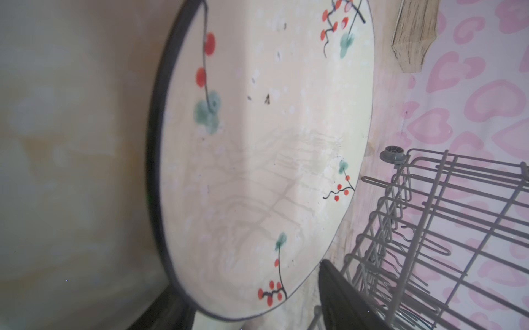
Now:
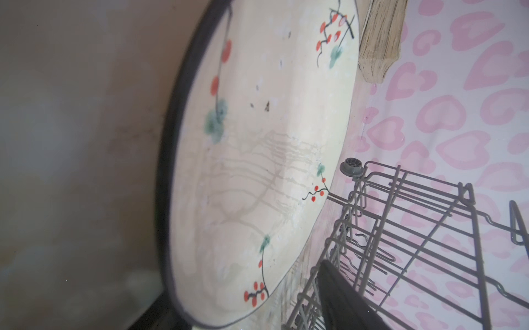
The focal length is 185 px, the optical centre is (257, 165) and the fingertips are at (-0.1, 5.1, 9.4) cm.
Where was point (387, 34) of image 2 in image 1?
[422, 18]
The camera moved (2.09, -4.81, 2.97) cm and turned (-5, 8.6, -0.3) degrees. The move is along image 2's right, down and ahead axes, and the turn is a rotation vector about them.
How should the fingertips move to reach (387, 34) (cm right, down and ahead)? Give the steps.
Match in image 1: (422, 18)
Lens distortion: small, but non-square pixels can throw off triangulation
Depth by eye: about 20.8 cm
Right of the camera: about 14.7 cm
Down from the camera: about -13.8 cm
From the fingertips = (right, down, depth) - fingertips = (14.7, -13.8, 20.8) - (-0.1, 5.1, 9.4) = (14.8, -18.9, 11.4) cm
Between the fingers? no
